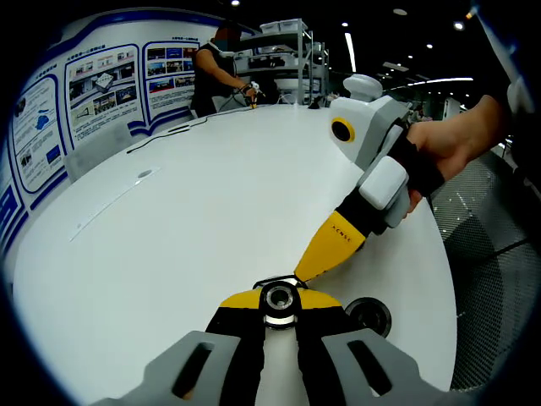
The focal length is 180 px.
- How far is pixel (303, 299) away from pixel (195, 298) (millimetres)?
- 101 mm
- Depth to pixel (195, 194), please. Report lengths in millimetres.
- 267 mm
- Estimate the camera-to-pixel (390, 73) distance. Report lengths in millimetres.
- 4159 mm
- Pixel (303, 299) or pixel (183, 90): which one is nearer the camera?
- pixel (303, 299)
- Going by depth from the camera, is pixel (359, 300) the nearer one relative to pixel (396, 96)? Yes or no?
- yes
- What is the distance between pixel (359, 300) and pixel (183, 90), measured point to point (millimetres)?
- 2678 mm
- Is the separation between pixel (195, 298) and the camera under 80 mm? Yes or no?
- no
